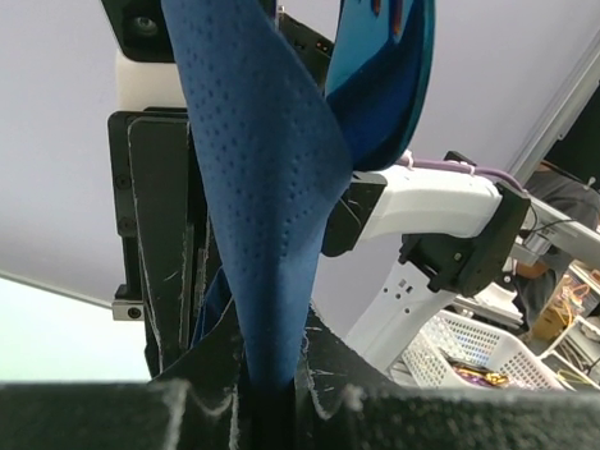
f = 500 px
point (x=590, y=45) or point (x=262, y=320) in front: Point (x=262, y=320).
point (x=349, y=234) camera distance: 33.9 cm.
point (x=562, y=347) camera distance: 334.5 cm.
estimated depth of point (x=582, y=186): 93.0 cm.
